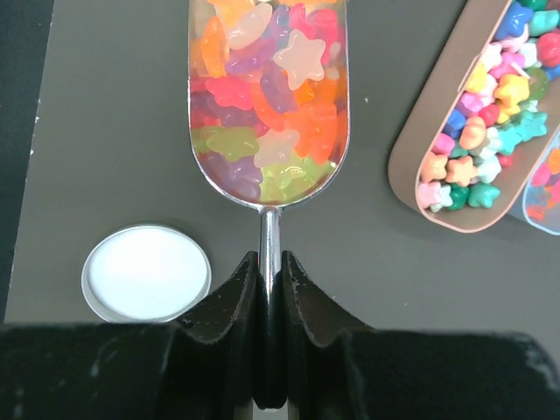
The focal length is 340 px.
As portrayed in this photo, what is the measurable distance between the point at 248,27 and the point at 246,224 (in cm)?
16.5

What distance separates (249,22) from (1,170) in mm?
184

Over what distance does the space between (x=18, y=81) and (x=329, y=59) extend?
17.7 cm

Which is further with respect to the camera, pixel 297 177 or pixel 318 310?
pixel 297 177

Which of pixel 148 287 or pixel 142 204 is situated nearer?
pixel 142 204

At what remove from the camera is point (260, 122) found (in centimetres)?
10.9

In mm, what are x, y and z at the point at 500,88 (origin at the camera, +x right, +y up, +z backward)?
(160, 90, -246)

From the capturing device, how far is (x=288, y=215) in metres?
0.26

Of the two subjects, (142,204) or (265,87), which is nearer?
(265,87)

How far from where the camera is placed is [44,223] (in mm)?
215

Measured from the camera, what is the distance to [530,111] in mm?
259

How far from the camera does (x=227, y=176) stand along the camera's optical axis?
0.360ft

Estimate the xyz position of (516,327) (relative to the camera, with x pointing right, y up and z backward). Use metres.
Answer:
(0.288, -0.140, -0.413)

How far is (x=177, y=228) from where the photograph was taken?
0.24 meters

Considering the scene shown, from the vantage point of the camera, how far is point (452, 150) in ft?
0.85

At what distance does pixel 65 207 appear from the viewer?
0.706 ft

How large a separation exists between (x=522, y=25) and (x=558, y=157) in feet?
0.46
